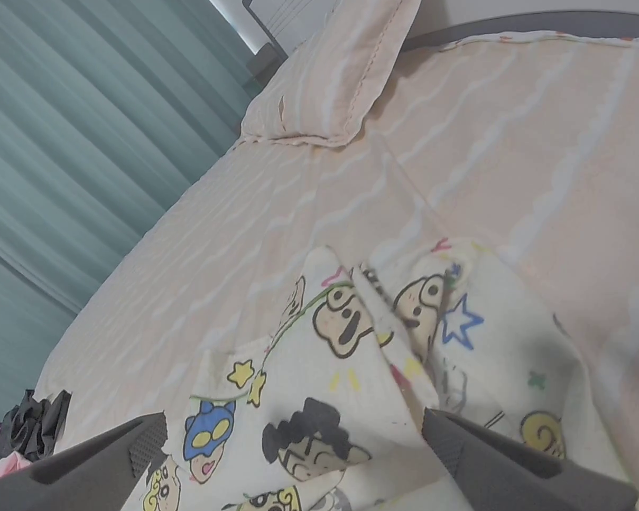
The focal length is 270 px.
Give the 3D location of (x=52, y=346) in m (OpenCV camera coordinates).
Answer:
(-1.657, 0.540, 1.164)

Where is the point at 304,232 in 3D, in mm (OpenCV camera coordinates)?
(-15, -23, 269)

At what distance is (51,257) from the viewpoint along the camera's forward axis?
107.7 centimetres

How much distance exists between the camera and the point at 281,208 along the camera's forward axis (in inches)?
13.30

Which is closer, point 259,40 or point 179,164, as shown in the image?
point 259,40

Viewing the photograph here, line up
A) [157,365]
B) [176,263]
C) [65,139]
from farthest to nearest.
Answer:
[65,139] > [176,263] > [157,365]

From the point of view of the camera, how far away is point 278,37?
37.16 inches

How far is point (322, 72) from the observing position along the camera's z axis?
1.314 feet

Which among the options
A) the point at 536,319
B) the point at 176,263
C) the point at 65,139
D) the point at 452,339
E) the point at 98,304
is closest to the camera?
the point at 536,319

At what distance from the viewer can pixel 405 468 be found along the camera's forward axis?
9.0cm

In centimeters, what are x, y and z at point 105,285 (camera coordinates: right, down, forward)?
(-94.1, 11.7, 98.5)

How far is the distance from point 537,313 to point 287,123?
51.1cm

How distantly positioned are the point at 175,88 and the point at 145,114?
0.676ft

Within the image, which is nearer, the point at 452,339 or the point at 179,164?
the point at 452,339

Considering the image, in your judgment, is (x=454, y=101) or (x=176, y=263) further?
(x=176, y=263)

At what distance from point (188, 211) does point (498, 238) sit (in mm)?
772

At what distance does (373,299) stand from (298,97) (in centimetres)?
43.5

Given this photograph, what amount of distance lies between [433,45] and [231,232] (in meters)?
0.570

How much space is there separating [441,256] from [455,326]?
40 millimetres

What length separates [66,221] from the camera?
1.081 m

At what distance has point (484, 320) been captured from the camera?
0.103 metres

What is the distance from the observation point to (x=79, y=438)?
259 millimetres

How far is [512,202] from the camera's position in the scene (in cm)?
16.3
